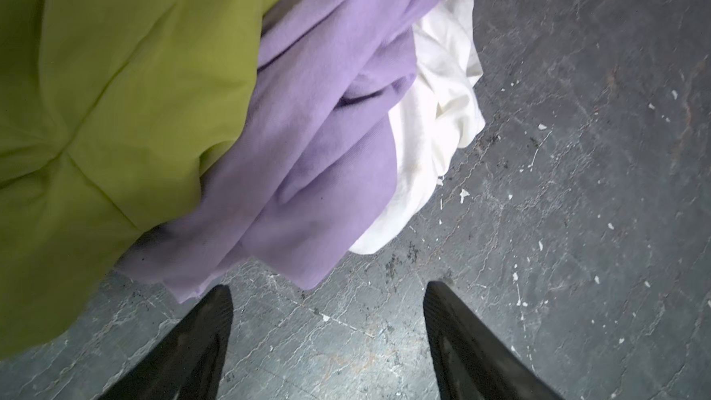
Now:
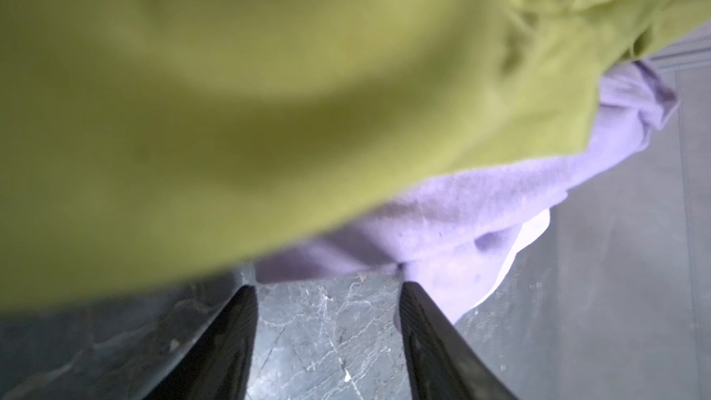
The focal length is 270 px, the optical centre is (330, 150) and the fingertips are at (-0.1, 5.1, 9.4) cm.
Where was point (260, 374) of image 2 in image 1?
[236, 342]
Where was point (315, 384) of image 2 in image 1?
[292, 332]
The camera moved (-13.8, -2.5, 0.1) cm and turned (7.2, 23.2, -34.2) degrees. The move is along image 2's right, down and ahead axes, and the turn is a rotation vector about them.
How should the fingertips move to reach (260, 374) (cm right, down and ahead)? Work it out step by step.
Same point in image 1: (236, 342)
Lens distortion: small
Corrected for the turn = (236, 342) rotated by (-7.2, -23.2, 34.2) degrees = (-112, 314)
Shift in x = -112 - 260 = -372 px
Pixels from centre = -112 - 330 = -442 px
Depth = (focal length · move right - pixels from centre · move ahead) / shift = (270 · (-13.8) - (-442) · 0.1) / (-372) = (-3726 - (-44.2)) / (-372) = -3681.8 / (-372) = 9.9 cm
Right of the camera ≈ -2.6 cm
Down from the camera ≈ 7.7 cm
From the fingertips = (right, down, depth) - fingertips = (-2.6, 7.7, 9.9) - (-0.1, 5.1, 9.4) = (-2.5, 2.6, 0.5) cm
Is that point where the fingertips would close? no
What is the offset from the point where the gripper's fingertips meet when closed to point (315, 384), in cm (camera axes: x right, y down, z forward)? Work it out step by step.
Same point in image 1: (292, 332)
Lens distortion: small
Corrected for the turn = (292, 332) rotated by (-7.2, -23.2, 34.2) degrees = (3, 329)
Shift in x = 3 - 315 = -312 px
Pixels from centre = 3 - 330 = -327 px
Depth = (focal length · move right - pixels from centre · move ahead) / shift = (270 · (-13.8) - (-327) · 0.1) / (-312) = (-3726 - (-32.7)) / (-312) = -3693.3 / (-312) = 11.8 cm
Right of the camera ≈ -0.7 cm
Down from the camera ≈ 9.6 cm
From the fingertips = (right, down, depth) - fingertips = (-0.7, 9.6, 11.8) - (-0.1, 5.1, 9.4) = (-0.6, 4.5, 2.4) cm
Is that point where the fingertips would close? no
